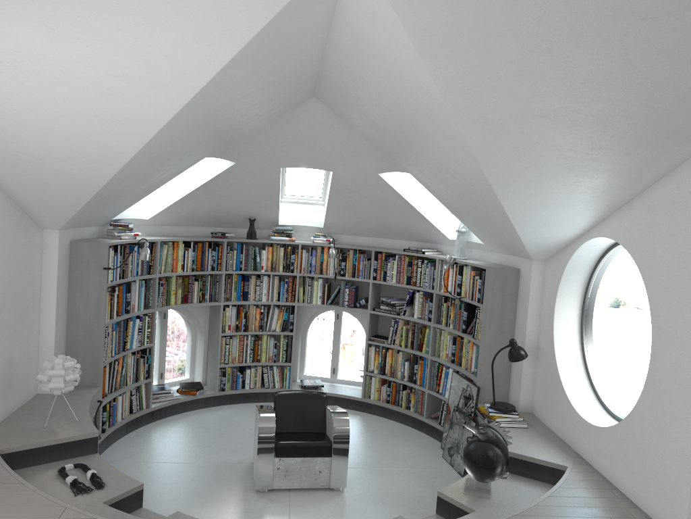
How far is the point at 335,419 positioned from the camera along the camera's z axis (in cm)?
541

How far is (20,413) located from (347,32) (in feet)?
13.1

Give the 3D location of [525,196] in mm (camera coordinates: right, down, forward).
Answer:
(1304, -322, 4336)

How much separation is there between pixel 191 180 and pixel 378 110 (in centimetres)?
278

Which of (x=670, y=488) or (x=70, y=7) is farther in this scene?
(x=670, y=488)

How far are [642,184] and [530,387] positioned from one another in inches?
97.4

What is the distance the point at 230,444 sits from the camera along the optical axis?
6.23 meters

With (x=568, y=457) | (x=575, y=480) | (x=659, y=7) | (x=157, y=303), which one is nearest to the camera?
(x=659, y=7)

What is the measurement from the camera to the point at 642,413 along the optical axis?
4042 millimetres

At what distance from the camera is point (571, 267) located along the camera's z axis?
5298 millimetres

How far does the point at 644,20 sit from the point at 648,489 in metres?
2.99

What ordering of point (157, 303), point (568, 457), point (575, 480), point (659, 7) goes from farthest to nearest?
point (157, 303) > point (568, 457) > point (575, 480) > point (659, 7)

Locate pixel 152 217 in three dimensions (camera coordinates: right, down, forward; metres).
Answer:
(-2.13, -0.27, 6.62)

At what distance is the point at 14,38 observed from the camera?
282 centimetres

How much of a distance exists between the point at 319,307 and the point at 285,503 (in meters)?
2.84

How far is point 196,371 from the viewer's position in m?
7.60

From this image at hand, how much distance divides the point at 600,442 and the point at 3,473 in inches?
165

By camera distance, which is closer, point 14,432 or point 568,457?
point 14,432

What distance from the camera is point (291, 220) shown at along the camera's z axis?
25.2 feet

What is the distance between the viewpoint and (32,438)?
4415 mm

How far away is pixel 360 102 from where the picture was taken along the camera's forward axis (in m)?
4.57

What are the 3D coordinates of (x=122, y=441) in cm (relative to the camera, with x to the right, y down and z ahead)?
(-228, 204, 611)

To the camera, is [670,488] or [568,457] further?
[568,457]
